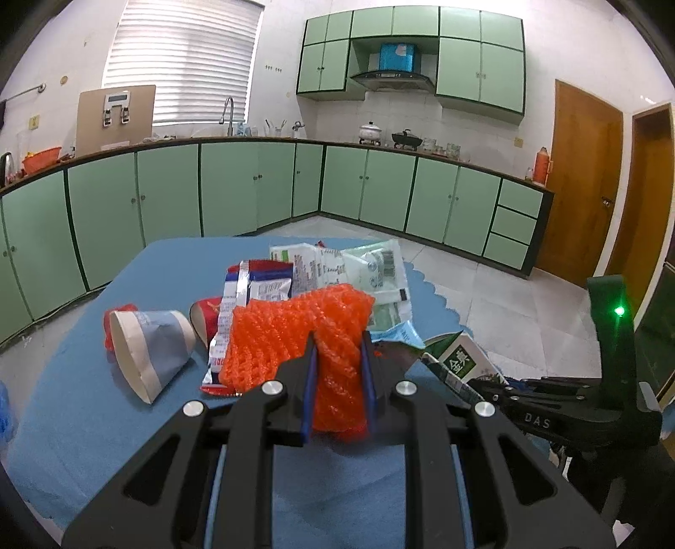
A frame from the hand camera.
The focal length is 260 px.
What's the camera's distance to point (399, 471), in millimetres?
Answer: 150 millimetres
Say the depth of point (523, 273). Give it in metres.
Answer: 1.777 metres
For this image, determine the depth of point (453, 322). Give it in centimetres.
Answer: 32.0 centimetres
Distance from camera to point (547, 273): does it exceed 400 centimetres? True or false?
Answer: false
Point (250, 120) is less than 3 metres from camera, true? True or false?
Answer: true
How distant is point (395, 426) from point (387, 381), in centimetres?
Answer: 1.9 centimetres
